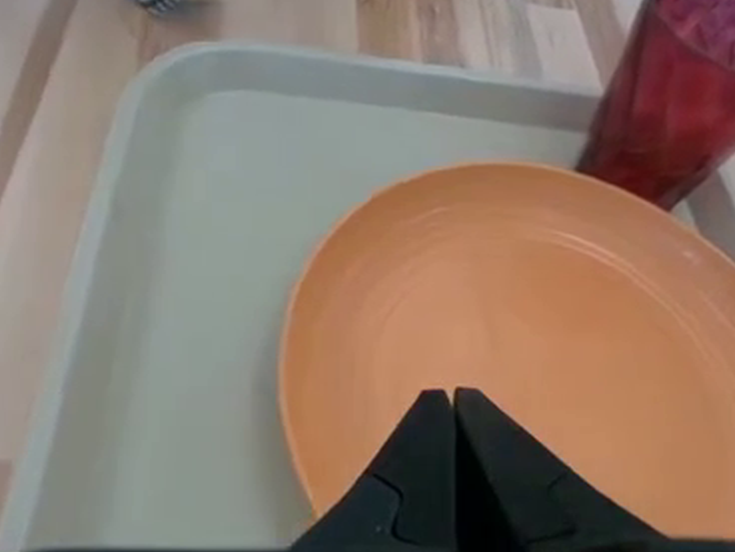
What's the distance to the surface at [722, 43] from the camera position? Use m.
0.347 m

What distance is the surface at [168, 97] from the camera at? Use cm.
37.0 cm

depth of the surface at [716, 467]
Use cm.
27.8 cm

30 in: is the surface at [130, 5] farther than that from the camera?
no

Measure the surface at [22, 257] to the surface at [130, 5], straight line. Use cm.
21.0 cm

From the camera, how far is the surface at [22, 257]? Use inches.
11.8 in

